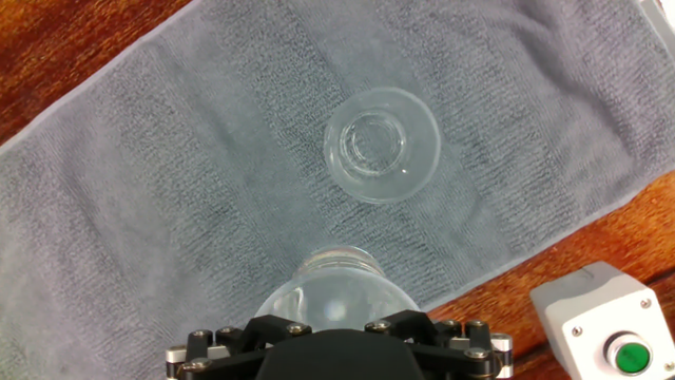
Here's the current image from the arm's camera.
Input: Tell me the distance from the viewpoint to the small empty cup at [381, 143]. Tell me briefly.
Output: Roughly 39.8 centimetres.
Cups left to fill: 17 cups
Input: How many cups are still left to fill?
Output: 17 cups
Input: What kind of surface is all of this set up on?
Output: It is set up on a reddish-brown wooden surface, partly covered by a grey towel.
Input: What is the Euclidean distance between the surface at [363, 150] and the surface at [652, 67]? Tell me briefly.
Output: roughly 23.8 centimetres
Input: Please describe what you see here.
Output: A clear, round cup sits on a grey towel spread over a wooden surface. Another clear, rounded container is at the black gripper at the bottom edge. A pale box with a green button is at the lower right.
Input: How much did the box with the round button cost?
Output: I can't tell its price from the photo.
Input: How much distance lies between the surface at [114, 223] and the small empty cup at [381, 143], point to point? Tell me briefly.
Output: It comes to 24.1 centimetres.
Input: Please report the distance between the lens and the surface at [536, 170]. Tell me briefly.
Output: I'd say 39.7 centimetres.
